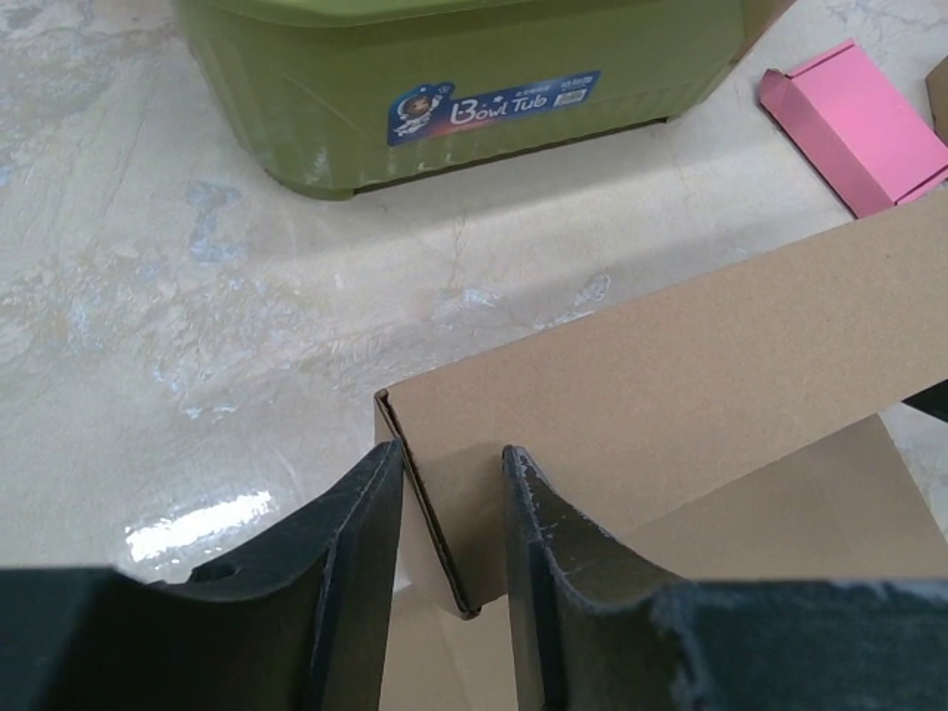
**Question:** Which side should I shove the pink block seen at (856, 129) from, right or left, so it slides out of the frame across the more distant side edge?
A: right B: left
**Answer:** A

**Question:** Which image direction, left or right, takes a centred tool away from the pink block seen at (856, 129)?
A: left B: right
**Answer:** A

**Question:** If you faced the camera, which of your ears, left or right, would be nearer to the box seen at (653, 400)?
A: left B: right
**Answer:** A

